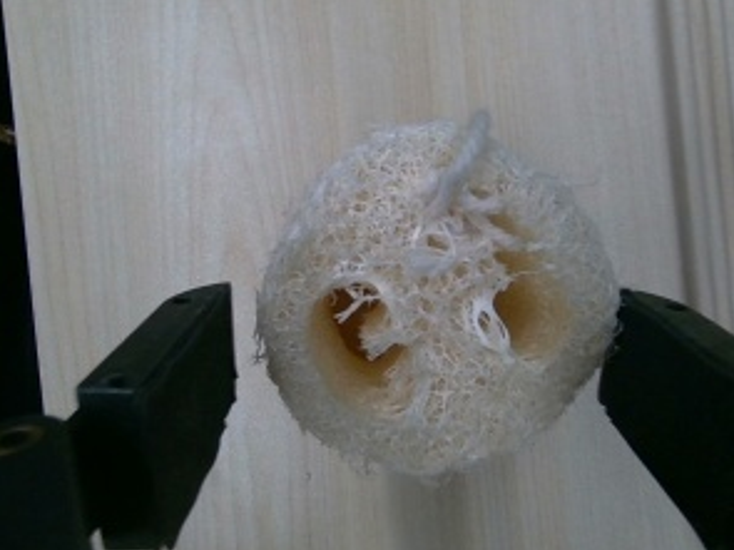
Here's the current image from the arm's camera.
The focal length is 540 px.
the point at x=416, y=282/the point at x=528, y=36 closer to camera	point at x=416, y=282
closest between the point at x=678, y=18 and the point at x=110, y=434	point at x=110, y=434
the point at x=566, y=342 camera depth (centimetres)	7.8
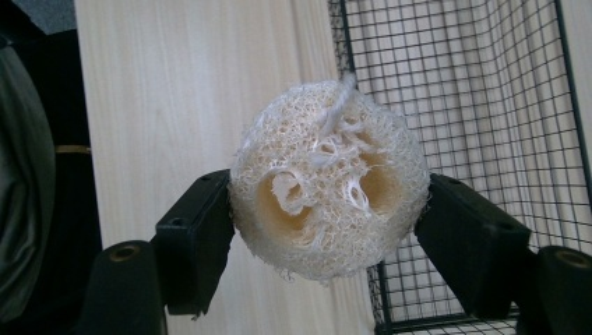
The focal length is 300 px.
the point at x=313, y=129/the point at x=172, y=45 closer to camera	point at x=313, y=129
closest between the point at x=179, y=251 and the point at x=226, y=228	point at x=179, y=251
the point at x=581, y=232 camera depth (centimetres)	27.0
